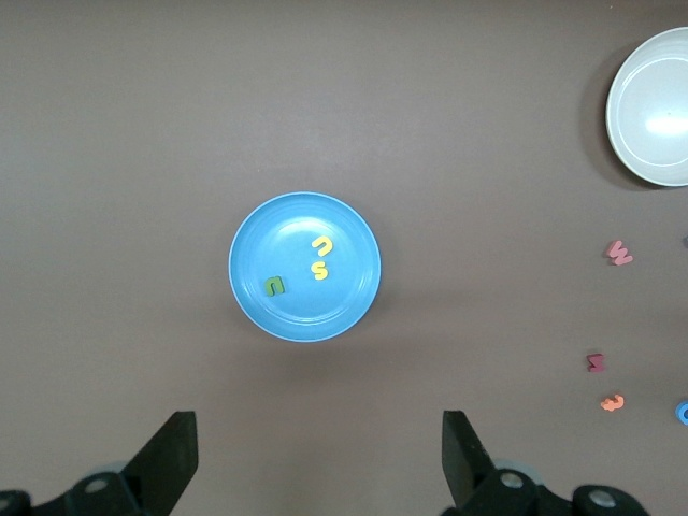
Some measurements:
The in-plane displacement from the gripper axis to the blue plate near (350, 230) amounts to 14mm to the right and 70mm up.
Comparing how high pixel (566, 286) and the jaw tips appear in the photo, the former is higher.
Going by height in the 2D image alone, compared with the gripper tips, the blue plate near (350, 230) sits higher.
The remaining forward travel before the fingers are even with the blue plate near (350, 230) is 398mm.
